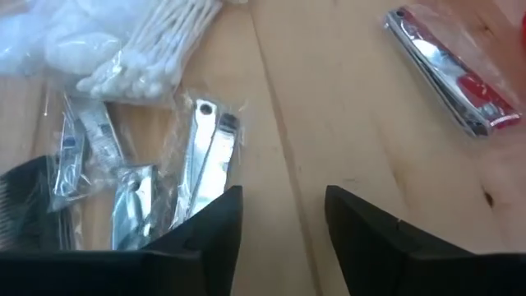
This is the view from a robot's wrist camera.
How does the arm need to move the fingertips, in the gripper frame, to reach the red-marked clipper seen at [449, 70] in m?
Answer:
right by 0.076 metres, up by 0.049 metres, forward by 0.033 metres
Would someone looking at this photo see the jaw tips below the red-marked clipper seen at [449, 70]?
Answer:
yes
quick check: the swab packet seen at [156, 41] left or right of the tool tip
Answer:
left
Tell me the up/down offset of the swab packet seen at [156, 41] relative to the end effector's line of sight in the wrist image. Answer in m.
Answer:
up by 0.061 metres
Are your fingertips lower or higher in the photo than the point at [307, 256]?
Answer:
higher
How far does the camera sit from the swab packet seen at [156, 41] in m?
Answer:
0.130 metres
